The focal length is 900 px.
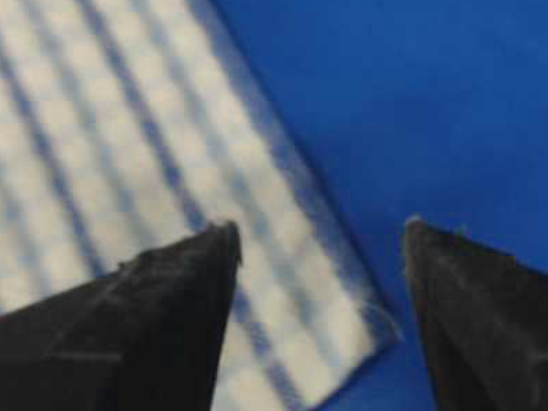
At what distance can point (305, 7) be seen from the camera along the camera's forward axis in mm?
252

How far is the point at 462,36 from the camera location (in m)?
0.248

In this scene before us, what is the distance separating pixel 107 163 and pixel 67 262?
0.028 m

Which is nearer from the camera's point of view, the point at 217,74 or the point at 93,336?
the point at 93,336

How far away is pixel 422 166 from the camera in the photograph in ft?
0.768

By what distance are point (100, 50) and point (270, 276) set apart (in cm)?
7.9

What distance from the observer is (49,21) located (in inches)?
9.90

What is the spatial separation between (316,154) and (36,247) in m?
0.075

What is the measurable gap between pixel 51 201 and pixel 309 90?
0.241 feet

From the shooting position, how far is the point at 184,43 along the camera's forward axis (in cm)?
24.8

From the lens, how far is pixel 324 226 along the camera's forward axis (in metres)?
0.230

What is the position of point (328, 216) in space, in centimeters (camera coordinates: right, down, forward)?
(1.4, 0.3, 23.0)

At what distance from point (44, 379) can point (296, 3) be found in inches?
7.37

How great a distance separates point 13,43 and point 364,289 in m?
0.117

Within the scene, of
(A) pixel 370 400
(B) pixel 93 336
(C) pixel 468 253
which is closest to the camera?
(B) pixel 93 336

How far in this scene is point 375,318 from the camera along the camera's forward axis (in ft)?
0.726

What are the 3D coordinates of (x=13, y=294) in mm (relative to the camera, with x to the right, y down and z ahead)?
(-64, 22, 225)

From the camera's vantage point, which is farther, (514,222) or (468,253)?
(514,222)

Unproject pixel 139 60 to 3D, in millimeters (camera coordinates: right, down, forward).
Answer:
(-37, -40, 246)

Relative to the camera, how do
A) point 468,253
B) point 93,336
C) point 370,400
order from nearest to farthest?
point 93,336
point 468,253
point 370,400

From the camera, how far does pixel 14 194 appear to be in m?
0.234

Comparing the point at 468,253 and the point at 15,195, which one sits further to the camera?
the point at 15,195

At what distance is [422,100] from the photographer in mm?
241
